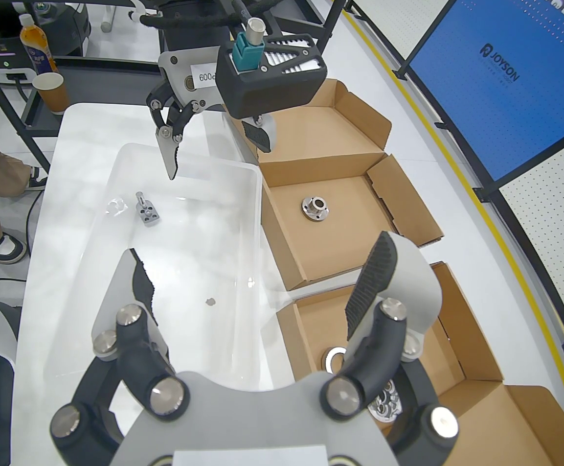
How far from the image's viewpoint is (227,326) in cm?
33.3

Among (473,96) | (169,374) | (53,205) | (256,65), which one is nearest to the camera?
(169,374)

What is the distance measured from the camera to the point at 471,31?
1371 millimetres

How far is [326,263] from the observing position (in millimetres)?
437

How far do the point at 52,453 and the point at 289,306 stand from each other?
1.016 feet

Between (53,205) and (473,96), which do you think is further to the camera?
(473,96)

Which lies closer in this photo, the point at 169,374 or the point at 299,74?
the point at 169,374

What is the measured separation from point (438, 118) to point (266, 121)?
6.219 feet

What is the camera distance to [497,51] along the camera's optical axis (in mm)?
1282

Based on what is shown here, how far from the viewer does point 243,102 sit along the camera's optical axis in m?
0.128

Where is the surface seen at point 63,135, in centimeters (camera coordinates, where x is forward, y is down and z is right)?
(36.5, -16.7, -37.9)

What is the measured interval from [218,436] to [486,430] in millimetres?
454

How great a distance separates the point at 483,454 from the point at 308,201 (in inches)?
17.61

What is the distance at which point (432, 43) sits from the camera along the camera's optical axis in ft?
5.167

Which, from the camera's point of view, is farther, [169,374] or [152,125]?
[152,125]

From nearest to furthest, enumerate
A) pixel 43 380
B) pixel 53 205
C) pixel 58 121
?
pixel 43 380 < pixel 53 205 < pixel 58 121

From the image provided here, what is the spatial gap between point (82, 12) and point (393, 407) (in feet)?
6.097

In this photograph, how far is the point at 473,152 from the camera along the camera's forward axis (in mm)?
1471

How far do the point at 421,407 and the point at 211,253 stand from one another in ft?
1.084

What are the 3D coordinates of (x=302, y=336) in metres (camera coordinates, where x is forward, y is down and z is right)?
(0.307, 0.132, 0.025)

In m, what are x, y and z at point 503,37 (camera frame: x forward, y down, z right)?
(1.243, -1.141, 1.310)

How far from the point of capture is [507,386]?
0.353 metres

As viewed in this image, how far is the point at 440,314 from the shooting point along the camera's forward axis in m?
0.447
